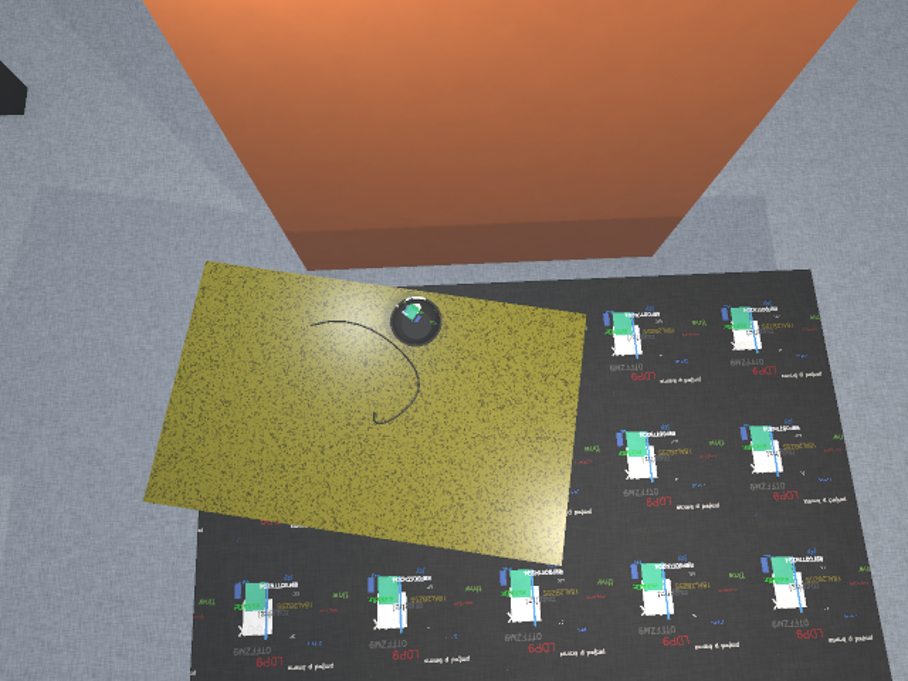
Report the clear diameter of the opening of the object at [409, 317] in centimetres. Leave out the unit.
8.2
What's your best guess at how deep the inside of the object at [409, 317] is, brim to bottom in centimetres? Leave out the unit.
2.1
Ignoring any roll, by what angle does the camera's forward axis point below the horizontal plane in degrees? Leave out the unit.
75
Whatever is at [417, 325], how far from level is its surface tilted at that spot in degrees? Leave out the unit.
0
